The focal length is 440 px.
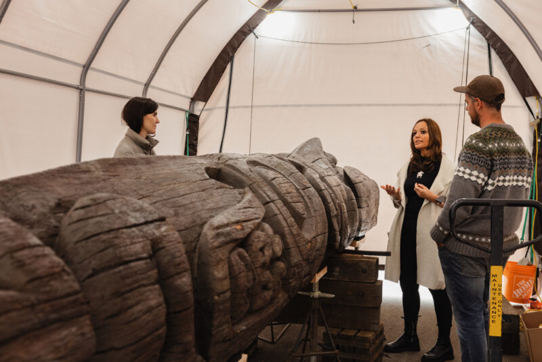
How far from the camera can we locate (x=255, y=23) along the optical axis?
6.23 m

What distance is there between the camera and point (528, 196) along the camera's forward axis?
90.3 inches

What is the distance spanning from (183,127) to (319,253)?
451cm

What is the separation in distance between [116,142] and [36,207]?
4.23 meters

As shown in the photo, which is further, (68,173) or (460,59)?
(460,59)

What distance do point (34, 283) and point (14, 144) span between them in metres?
3.56

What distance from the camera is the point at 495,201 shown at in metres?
1.77

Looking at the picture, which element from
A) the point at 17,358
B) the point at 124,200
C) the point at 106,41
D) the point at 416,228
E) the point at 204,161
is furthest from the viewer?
the point at 106,41

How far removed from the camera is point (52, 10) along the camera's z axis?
3889mm

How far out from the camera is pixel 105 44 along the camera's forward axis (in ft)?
15.3

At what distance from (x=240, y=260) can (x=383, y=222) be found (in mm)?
4671

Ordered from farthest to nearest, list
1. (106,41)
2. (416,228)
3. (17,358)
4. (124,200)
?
(106,41) > (416,228) > (124,200) > (17,358)

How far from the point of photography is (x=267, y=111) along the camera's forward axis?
6219 mm

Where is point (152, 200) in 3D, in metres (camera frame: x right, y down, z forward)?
(-0.34, 0.06, 1.26)

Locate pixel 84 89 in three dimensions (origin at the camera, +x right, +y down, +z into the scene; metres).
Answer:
(-1.92, -0.95, 4.52)

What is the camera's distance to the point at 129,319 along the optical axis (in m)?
0.94

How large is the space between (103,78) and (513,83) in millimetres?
4908

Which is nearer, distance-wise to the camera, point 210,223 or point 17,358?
point 17,358

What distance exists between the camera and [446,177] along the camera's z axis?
10.1ft

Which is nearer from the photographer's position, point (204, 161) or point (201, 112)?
point (204, 161)

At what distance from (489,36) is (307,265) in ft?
16.1

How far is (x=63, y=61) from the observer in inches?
169

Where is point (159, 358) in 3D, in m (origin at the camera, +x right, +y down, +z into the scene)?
(-0.28, 0.44, 1.08)
